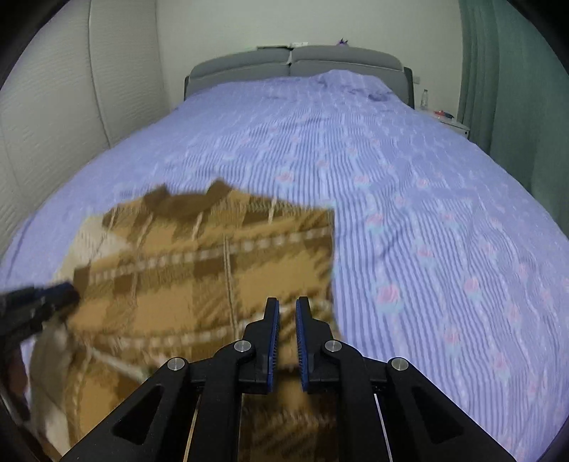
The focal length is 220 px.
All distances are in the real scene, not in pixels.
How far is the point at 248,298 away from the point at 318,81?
1.36m

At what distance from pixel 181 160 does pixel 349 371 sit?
1.363 feet

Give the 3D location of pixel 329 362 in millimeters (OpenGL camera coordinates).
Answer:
(15, -43, -70)

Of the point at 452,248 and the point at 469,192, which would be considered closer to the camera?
the point at 452,248

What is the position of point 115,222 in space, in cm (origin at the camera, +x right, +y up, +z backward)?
(-24.1, 3.1, -23.8)

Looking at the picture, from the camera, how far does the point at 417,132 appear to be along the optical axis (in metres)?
0.46

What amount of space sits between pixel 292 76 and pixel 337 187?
150.7 centimetres

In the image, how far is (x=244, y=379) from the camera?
0.06 meters

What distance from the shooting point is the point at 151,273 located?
0.17m

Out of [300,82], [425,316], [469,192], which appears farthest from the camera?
[300,82]

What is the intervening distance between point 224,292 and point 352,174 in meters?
0.22

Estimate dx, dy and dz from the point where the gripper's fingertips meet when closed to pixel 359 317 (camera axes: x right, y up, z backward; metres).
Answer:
(0.051, -0.016, -0.018)

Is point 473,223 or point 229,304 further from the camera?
point 473,223

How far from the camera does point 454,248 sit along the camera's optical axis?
178 millimetres

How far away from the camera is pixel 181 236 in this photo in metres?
0.22

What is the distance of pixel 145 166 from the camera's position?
0.38 meters

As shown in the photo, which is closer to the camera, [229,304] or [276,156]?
[229,304]

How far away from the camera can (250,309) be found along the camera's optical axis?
0.14m

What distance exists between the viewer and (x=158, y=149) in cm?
45.3

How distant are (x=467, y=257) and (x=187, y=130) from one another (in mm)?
709

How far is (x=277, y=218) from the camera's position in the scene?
0.707 feet

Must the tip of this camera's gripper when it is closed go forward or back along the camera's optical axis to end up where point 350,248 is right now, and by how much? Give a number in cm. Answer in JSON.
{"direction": "forward", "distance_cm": 6.0}

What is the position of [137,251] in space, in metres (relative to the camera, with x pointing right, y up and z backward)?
(-0.163, -0.008, -0.198)

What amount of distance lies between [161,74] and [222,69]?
0.85 m

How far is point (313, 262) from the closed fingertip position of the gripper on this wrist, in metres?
0.05

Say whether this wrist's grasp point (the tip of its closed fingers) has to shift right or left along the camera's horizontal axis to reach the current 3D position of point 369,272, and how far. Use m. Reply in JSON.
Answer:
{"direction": "right", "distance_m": 0.067}

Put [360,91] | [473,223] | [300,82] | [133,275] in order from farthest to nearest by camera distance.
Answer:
[300,82] → [360,91] → [473,223] → [133,275]
